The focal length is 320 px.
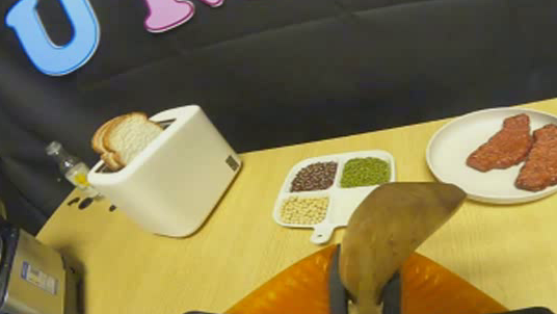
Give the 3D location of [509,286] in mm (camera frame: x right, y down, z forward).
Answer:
(173, 125, 178)

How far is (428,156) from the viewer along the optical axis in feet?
1.08

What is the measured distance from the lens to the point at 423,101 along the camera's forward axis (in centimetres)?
50.2

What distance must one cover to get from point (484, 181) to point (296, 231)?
0.22 metres

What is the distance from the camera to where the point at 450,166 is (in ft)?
1.05

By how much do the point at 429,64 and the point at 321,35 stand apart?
187mm

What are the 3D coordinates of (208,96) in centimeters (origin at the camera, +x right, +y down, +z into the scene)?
(-14.1, -12.9, 59.1)

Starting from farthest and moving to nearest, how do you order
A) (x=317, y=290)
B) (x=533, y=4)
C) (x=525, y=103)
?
(x=525, y=103), (x=533, y=4), (x=317, y=290)

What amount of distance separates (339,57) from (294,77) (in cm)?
8.7

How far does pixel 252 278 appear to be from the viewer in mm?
316

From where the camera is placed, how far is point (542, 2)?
0.31 meters

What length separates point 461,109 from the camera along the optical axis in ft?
1.62

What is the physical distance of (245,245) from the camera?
0.36 metres

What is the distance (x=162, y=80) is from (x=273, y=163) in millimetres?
311

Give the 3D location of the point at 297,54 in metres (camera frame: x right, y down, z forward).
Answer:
(0.025, -0.189, 0.493)

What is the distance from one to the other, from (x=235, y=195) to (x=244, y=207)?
39 mm

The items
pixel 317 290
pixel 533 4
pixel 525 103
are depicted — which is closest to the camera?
pixel 317 290

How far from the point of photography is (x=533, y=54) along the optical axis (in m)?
0.38

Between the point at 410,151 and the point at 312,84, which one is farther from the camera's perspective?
the point at 312,84

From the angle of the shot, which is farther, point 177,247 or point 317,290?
point 177,247

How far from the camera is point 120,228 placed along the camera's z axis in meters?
0.53

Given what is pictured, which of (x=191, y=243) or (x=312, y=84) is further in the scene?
(x=312, y=84)

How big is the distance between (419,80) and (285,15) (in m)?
0.26
